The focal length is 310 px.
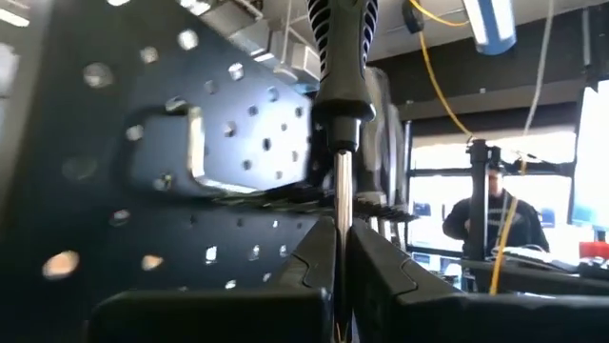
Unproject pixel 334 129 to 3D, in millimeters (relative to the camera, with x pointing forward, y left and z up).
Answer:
(100, -9, 15)

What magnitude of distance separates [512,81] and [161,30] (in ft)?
11.515

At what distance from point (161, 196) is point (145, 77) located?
0.130 ft

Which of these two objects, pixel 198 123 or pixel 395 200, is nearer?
pixel 198 123

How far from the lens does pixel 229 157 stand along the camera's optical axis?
0.433 ft

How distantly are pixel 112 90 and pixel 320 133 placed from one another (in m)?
0.126

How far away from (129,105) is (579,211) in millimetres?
1029

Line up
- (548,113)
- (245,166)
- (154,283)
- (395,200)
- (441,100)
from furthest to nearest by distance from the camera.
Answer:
(441,100)
(548,113)
(395,200)
(245,166)
(154,283)

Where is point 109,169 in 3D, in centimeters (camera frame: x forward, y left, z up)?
(9.1, 5.9, 0.2)

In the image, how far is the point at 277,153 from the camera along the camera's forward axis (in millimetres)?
162

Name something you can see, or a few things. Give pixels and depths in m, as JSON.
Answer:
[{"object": "holed panel", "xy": [143, 143], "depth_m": 0.100}, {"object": "dark ribbed handle", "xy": [340, 48], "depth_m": 0.102}]

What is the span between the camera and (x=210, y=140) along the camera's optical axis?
0.123 m

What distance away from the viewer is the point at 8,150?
75 millimetres

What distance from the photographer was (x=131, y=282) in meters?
0.098

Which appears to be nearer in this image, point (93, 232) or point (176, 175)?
point (93, 232)

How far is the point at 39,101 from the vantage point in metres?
0.078

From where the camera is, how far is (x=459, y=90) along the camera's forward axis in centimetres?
318.8

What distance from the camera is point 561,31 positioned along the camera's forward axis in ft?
8.644
